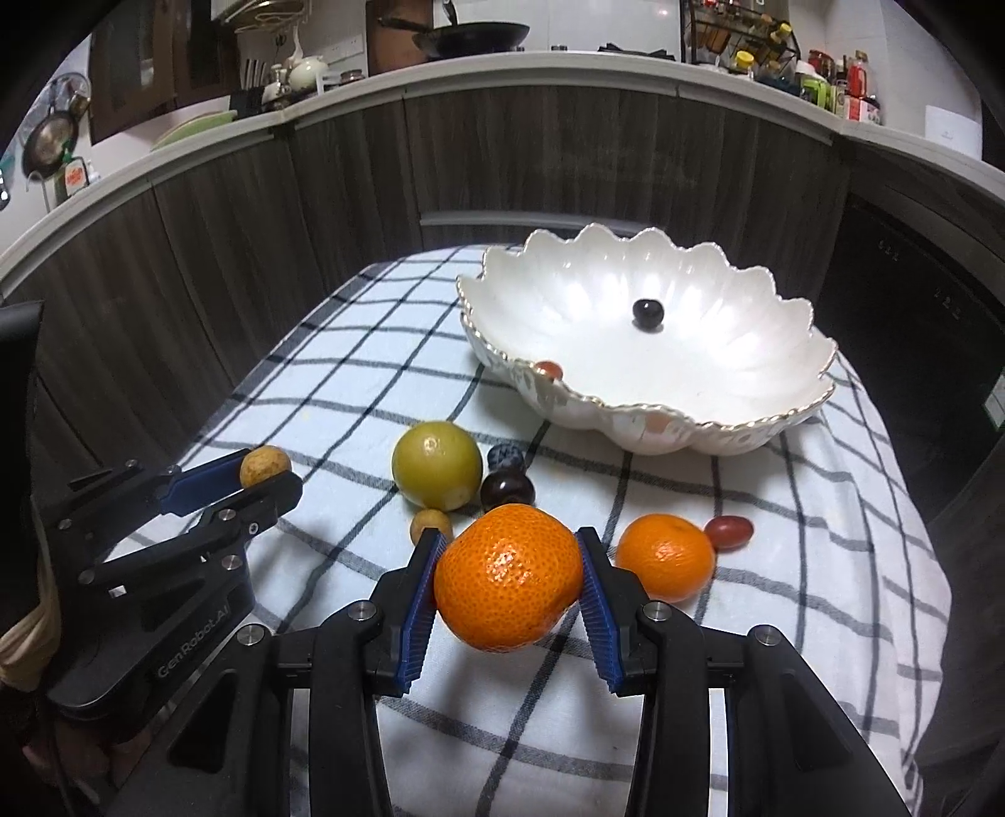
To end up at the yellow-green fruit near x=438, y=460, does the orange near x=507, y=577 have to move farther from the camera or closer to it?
Farther
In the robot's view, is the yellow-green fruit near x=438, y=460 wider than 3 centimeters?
Yes
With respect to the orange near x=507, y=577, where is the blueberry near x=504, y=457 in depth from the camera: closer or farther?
Farther
